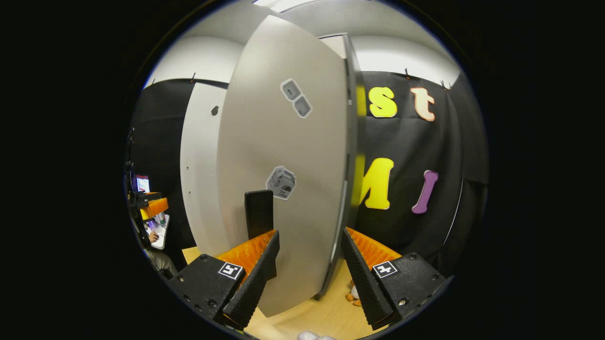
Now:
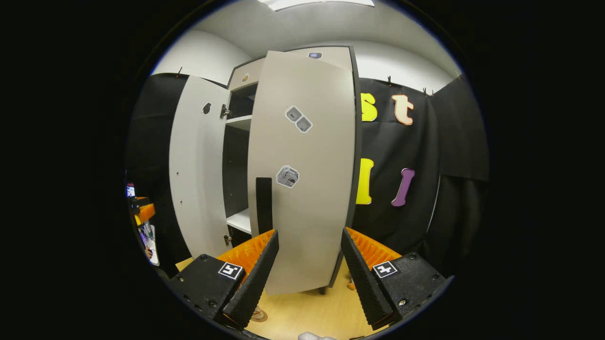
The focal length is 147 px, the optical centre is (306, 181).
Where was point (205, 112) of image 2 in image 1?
[213, 114]
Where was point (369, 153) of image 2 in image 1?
[389, 152]
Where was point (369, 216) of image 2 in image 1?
[385, 224]
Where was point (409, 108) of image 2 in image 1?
[430, 102]
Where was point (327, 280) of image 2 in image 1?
[316, 287]
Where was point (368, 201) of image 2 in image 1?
[385, 205]
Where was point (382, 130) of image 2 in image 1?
[403, 127]
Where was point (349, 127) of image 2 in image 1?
[339, 117]
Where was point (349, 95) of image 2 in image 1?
[339, 82]
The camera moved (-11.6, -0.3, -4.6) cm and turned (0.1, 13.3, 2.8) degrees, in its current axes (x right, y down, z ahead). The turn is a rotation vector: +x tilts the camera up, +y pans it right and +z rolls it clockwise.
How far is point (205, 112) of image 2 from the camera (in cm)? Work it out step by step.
Match in image 1: (213, 114)
Lens distortion: too large to triangulate
Estimated depth ≈ 37.5 cm
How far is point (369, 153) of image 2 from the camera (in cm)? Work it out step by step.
Match in image 1: (389, 152)
Lens distortion: too large to triangulate
Estimated depth ≈ 84.5 cm
